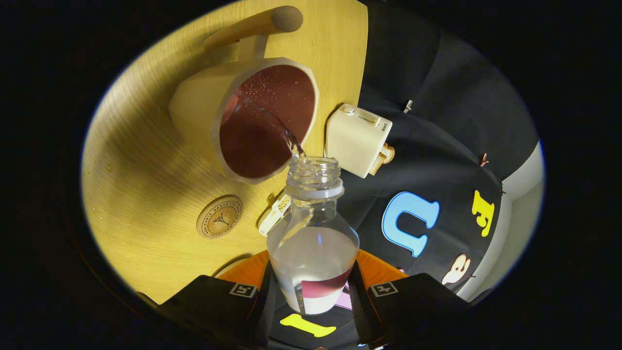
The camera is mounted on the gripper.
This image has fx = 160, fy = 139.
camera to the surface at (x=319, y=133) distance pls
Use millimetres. Approx. 415 mm.
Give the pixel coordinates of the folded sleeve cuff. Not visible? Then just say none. none
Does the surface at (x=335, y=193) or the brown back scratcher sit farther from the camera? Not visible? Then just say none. none
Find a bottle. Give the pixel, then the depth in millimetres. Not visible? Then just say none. (x=312, y=253), 81 mm
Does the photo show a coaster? Yes.
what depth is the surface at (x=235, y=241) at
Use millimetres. Approx. 262 mm.
